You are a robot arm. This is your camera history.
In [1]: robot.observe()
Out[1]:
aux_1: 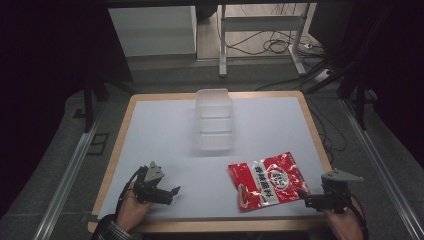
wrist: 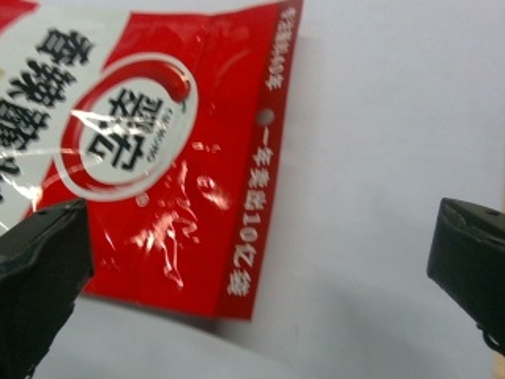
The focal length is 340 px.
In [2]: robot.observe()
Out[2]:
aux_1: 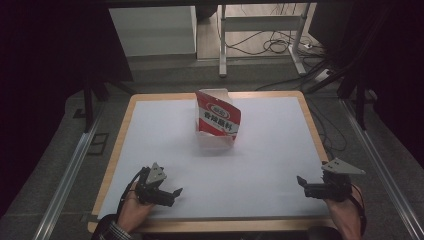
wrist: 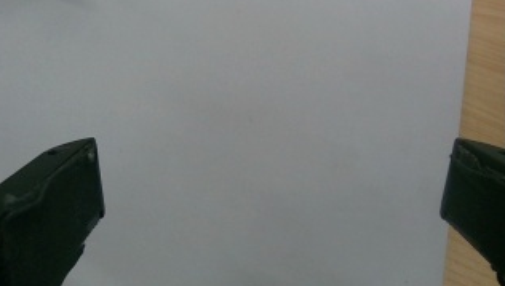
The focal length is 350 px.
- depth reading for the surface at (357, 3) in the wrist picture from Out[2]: 284 millimetres
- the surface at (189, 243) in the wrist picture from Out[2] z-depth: 161 millimetres
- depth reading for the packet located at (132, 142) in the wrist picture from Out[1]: 153 millimetres
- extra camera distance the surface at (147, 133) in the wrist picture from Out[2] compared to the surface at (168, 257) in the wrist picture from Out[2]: 35 millimetres
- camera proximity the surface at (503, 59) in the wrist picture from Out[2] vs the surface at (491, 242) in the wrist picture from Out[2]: the surface at (491, 242) in the wrist picture from Out[2]
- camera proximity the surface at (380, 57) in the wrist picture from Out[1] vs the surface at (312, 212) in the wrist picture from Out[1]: the surface at (312, 212) in the wrist picture from Out[1]
